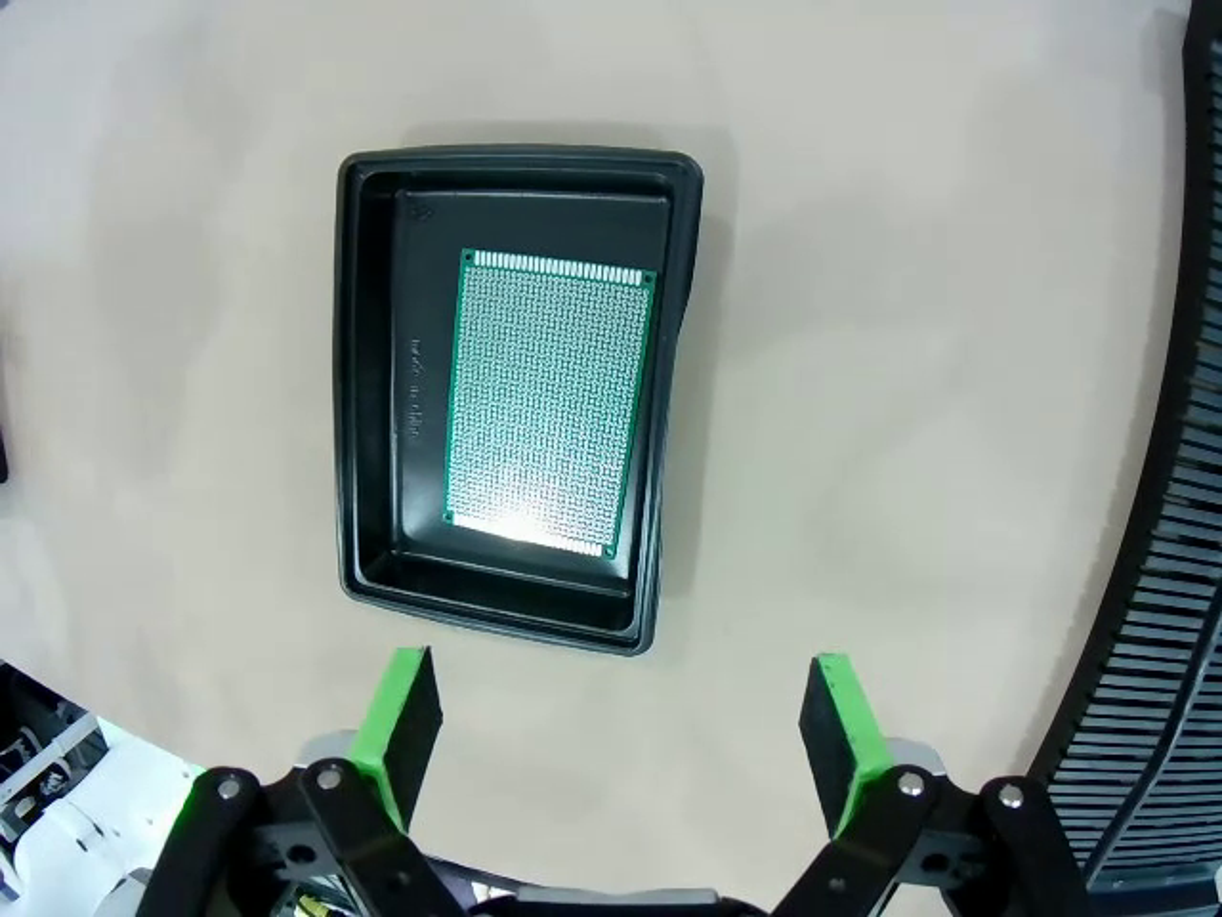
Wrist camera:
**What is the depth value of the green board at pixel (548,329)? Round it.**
~10 in

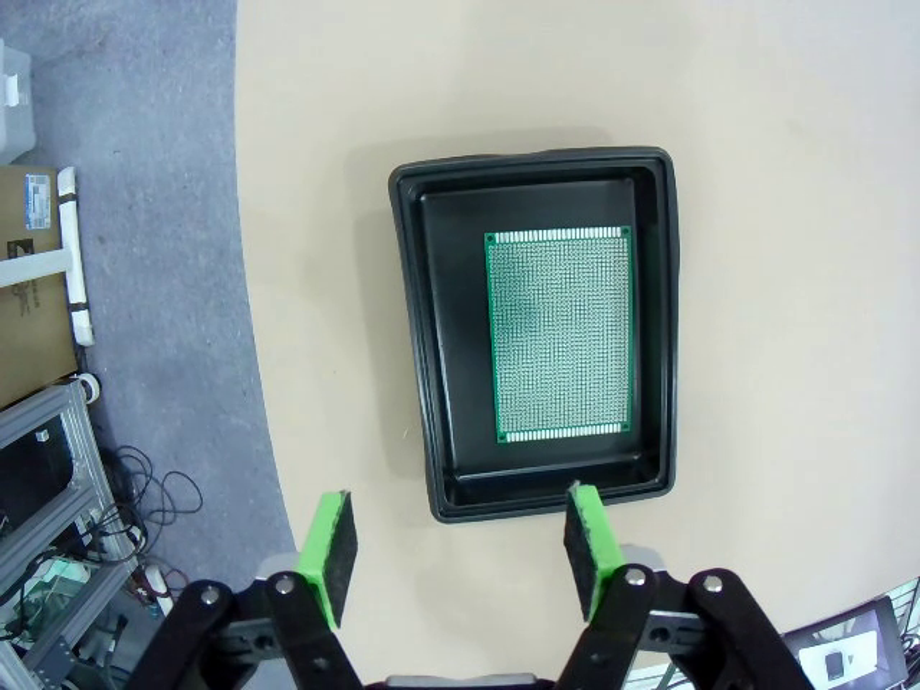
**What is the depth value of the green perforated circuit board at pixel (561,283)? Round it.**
~11 in

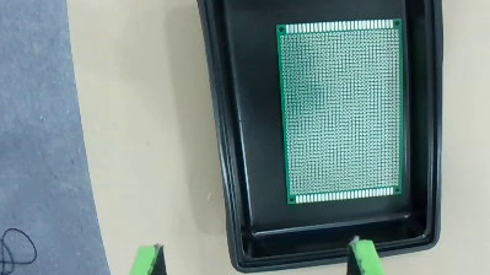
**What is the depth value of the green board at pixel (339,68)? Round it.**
~11 in

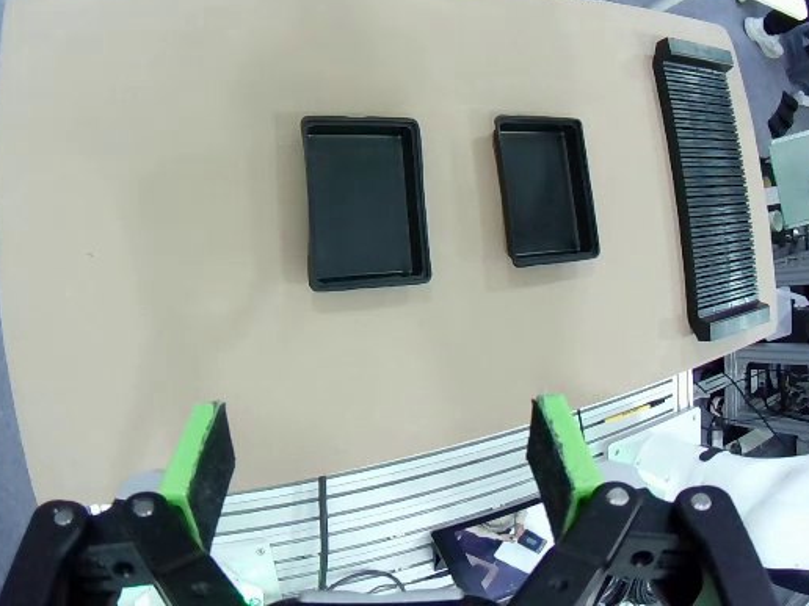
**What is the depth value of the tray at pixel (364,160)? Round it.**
~25 in

